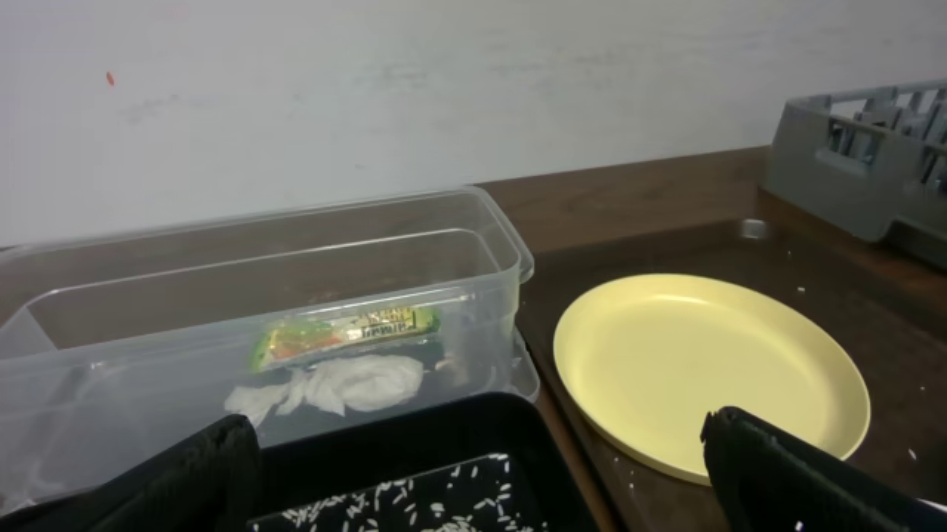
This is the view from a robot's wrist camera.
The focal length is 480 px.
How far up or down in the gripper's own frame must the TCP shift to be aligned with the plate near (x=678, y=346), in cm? Shift 13.0 cm down.
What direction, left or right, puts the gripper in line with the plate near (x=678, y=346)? I'd say right.
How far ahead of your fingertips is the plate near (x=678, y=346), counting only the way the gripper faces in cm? About 21.2 cm.
